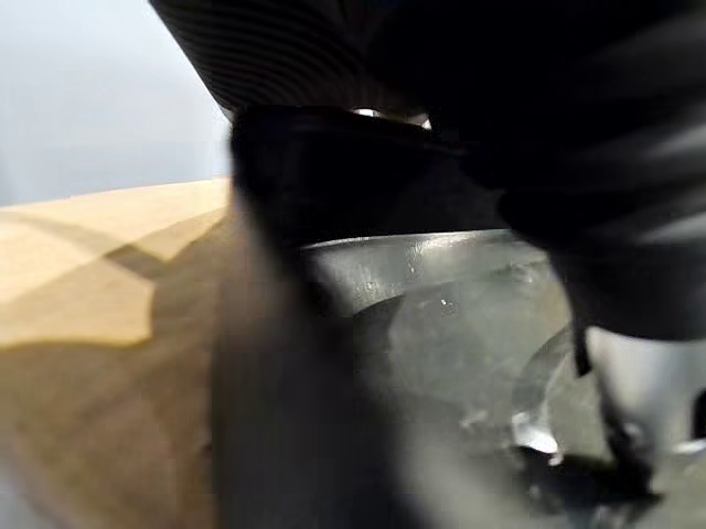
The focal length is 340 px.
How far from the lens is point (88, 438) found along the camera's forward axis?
11.5cm

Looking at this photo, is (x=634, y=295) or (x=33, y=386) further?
(x=33, y=386)

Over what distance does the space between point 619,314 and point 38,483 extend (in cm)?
16.5

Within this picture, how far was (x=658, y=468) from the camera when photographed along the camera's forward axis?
0.09 m

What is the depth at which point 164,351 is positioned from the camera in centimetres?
13.9

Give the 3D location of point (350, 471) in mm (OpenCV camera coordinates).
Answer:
(-2, 33, 62)

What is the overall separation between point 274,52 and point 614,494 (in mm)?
152

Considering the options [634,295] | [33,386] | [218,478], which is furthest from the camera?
[33,386]

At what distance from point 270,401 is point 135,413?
2.99 inches

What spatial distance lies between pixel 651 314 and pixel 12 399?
0.601 ft

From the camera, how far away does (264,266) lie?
9.7cm

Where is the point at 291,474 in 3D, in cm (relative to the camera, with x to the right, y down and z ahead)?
(-1.3, 3.6, 6.6)

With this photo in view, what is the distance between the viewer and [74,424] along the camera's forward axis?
117 millimetres

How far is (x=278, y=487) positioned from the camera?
0.219 feet

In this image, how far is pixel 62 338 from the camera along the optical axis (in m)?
0.14

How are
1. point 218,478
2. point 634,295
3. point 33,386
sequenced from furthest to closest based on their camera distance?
point 33,386 > point 218,478 > point 634,295

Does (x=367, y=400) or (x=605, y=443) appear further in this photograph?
(x=605, y=443)

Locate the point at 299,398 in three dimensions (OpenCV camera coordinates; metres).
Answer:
(-0.013, 0.024, 0.074)

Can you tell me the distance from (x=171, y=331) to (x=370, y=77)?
0.12 m

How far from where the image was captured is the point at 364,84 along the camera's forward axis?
78mm

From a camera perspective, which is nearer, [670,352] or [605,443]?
[670,352]

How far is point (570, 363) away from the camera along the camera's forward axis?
0.521 ft

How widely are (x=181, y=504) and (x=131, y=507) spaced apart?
0.01 m
